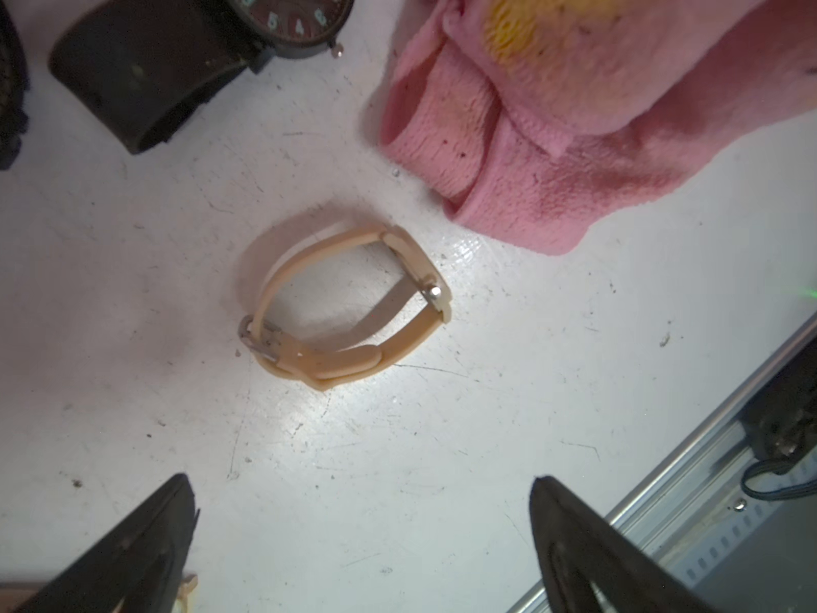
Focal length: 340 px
Which of the beige watch at pixel <418, 266> and the dark watch at pixel <291, 21> is the more distant one from the gripper's fingertips? Answer: dark watch
In the photo, does the cloth at pixel <582, 121> lie right or left of the dark watch at pixel <291, 21>? Answer: right
With a forward move of 10 cm, do the fingertips end up beyond where they'd be level with the cloth at pixel <582, 121>? Answer: yes
To get the cloth at pixel <582, 121> onto the dark watch at pixel <291, 21>, is the required image direction down or up? Answer: up
